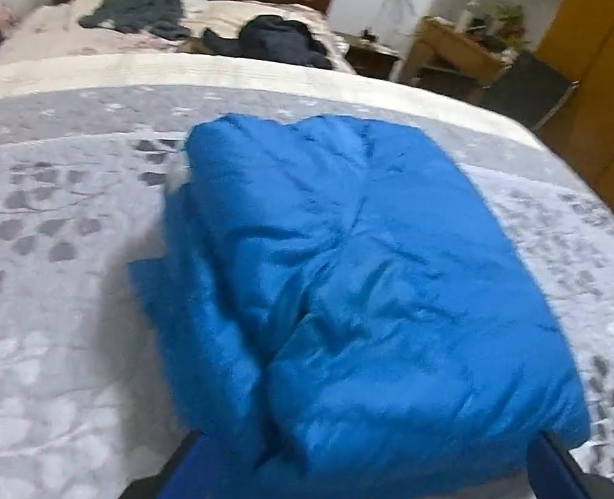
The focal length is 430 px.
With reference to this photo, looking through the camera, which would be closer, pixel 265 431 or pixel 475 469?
pixel 265 431

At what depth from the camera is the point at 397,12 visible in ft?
8.826

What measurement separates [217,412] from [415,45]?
3.155 m

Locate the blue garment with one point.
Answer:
(361,299)

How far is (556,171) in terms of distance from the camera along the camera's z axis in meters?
0.649

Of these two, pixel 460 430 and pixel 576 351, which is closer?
pixel 460 430

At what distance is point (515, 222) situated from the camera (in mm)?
452

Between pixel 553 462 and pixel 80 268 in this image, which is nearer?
pixel 553 462

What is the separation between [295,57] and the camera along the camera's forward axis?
2.529 ft

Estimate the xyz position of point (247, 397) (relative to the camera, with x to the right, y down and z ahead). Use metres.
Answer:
(-0.022, 0.052, 0.144)

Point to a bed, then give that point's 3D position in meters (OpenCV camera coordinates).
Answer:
(23, 299), at (-0.188, 0.022, 0.233)

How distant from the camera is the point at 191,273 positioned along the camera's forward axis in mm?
187

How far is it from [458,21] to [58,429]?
335.8 cm

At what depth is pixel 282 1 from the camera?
239.9 centimetres

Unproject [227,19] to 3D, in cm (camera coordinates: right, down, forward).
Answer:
(-46.1, -124.9, 202.6)

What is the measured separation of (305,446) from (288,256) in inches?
3.15

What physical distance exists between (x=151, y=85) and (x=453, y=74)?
74.66 inches

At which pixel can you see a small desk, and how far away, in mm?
(459, 44), 2333 mm

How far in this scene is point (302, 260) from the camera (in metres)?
0.180

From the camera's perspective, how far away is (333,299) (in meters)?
0.164
